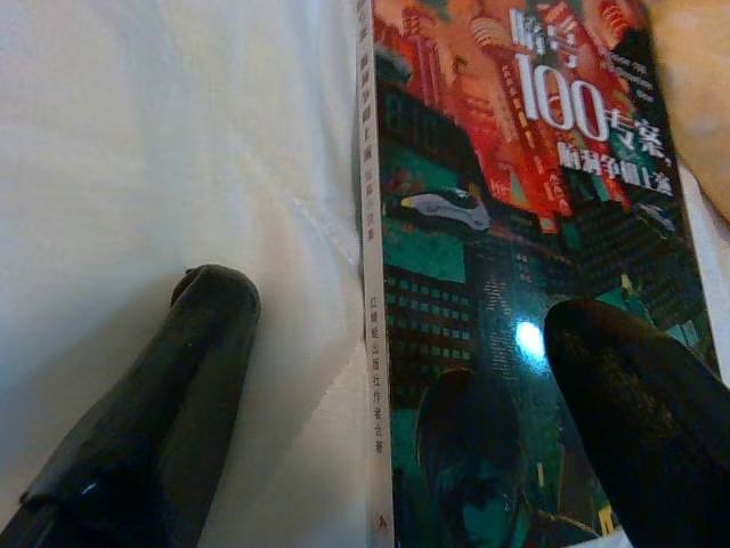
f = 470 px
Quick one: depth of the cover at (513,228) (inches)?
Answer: Somewhere near 5.6 inches.
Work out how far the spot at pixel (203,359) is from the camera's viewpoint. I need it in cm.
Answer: Depth: 7.1 centimetres.
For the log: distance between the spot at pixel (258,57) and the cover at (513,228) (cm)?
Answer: Close to 8.7 centimetres.
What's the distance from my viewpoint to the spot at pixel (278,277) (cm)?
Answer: It's roughly 10.7 centimetres from the lens.
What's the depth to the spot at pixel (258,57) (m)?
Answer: Around 0.118 metres.
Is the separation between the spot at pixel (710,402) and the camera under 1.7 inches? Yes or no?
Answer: No.
